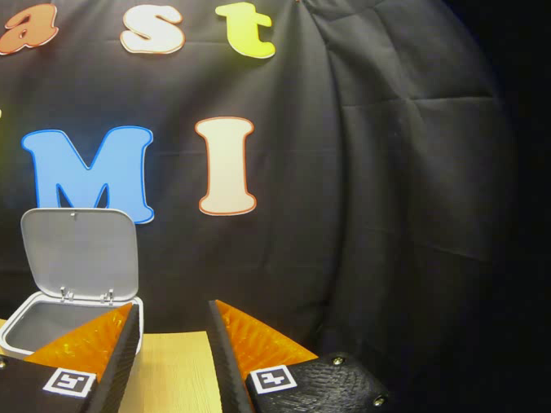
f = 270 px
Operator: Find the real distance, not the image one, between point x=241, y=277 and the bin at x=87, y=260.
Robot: 49.7 centimeters.
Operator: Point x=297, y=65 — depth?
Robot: 75.1 centimeters.
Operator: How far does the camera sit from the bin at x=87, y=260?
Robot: 31.8 centimeters.
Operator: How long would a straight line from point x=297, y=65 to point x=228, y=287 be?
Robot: 82.3 centimeters.
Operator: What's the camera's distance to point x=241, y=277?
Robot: 75.5 centimeters.
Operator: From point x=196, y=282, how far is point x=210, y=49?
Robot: 77.2 centimeters.
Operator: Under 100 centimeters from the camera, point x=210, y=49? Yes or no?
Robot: Yes.
